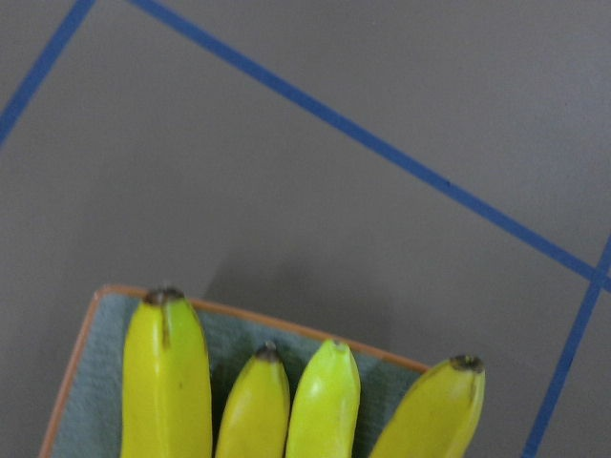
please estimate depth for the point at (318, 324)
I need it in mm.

293 millimetres

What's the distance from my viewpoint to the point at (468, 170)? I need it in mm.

317 millimetres

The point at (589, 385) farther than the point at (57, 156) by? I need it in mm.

49 millimetres

